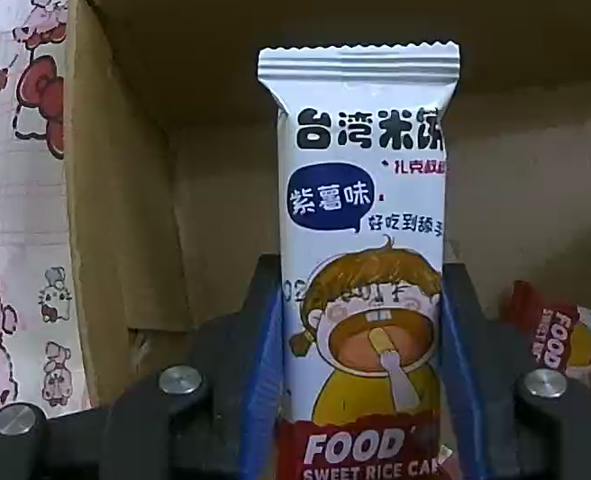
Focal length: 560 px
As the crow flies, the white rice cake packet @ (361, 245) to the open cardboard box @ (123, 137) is eight centimetres.
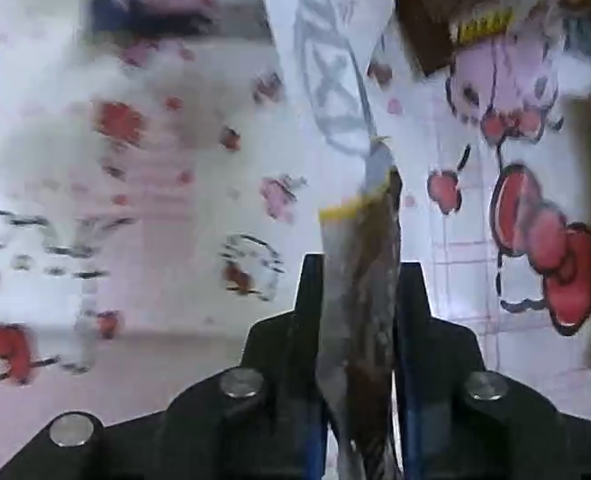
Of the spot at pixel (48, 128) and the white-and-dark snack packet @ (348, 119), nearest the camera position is the white-and-dark snack packet @ (348, 119).
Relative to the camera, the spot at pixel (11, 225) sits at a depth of fifteen centimetres.
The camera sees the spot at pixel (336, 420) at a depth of nine centimetres.
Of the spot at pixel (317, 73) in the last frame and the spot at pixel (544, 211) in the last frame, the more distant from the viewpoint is the spot at pixel (544, 211) in the last frame.
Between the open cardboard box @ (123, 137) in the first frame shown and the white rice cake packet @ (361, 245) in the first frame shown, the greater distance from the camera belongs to the open cardboard box.
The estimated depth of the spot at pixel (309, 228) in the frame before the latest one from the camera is eleven centimetres.
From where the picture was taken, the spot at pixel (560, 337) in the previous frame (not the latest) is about nineteen centimetres away.
